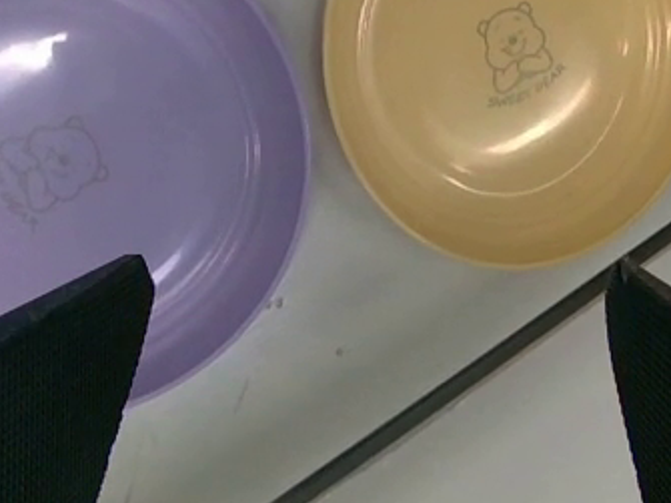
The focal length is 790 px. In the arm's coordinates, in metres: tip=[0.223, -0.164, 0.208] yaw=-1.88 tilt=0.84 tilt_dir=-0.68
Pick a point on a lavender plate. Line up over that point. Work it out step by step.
Lavender plate: pixel (25, 89)
Going straight down, the gripper lands at: (216, 170)
Offset right in the picture ≈ -0.072 m
Offset up in the picture ≈ 0.034 m
Picture right, in the arm's axes = (cos(yaw), sin(yaw)) = (cos(-1.88), sin(-1.88)) = (-0.304, -0.953)
Picture up, in the arm's axes = (-sin(yaw), cos(yaw)) = (0.953, -0.304)
Move = offset right × picture right + offset up × picture up = -0.072 × (-0.304, -0.953) + 0.034 × (0.953, -0.304) = (0.054, 0.058) m
Goal = tip + move = (0.223, -0.164) + (0.054, 0.058) = (0.277, -0.106) m
Length of the move = √(0.054² + 0.058²) = 0.079 m
Lined up before moving (within 0.02 m)? 0.079 ≥ 0.02, so no
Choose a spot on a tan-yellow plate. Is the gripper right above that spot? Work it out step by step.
Tan-yellow plate: pixel (517, 19)
Going straight down, the gripper lands at: (216, 170)
Offset right in the picture ≈ 0.140 m
Offset up in the picture ≈ 0.068 m
Picture right, in the arm's axes = (cos(yaw), sin(yaw)) = (cos(-1.88), sin(-1.88)) = (-0.304, -0.953)
Picture up, in the arm's axes = (-sin(yaw), cos(yaw)) = (0.953, -0.304)
Move = offset right × picture right + offset up × picture up = 0.140 × (-0.304, -0.953) + 0.068 × (0.953, -0.304) = (0.022, -0.154) m
Goal = tip + move = (0.223, -0.164) + (0.022, -0.154) = (0.245, -0.318) m
Length of the move = √(0.022² + (-0.154)²) = 0.156 m
Lined up (within 0.02 m)? 0.156 ≥ 0.02, so no
